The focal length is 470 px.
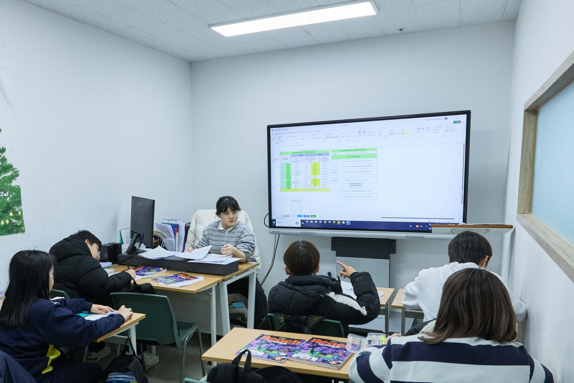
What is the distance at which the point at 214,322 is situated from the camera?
3508 mm

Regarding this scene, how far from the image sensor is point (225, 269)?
143 inches

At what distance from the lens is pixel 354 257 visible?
4.84m

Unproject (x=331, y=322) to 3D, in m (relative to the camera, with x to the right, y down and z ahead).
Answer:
(0.24, 0.76, 2.68)

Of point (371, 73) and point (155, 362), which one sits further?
point (371, 73)

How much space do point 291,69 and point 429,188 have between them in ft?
6.29

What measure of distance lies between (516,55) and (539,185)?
5.84 feet

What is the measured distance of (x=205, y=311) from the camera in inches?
146

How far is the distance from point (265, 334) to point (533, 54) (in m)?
2.29

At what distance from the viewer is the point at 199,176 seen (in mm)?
5606

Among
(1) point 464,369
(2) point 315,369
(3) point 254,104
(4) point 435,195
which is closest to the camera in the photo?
(1) point 464,369

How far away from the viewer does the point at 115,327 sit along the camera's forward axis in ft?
8.02

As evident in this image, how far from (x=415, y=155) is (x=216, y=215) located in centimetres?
198

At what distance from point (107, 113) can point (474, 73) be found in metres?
3.37

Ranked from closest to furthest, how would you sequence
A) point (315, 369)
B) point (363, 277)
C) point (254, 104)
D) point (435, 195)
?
point (315, 369), point (363, 277), point (435, 195), point (254, 104)

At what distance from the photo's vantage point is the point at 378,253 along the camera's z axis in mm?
4729

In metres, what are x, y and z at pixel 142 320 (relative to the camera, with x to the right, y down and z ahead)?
(-0.99, 0.89, 3.07)

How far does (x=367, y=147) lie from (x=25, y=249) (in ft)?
10.1

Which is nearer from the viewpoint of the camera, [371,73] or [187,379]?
[187,379]

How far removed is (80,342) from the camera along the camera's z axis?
2.16m

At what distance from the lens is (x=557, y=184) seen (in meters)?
2.27

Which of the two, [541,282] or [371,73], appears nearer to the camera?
[541,282]

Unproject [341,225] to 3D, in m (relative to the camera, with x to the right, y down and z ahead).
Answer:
(0.51, 0.35, 4.75)
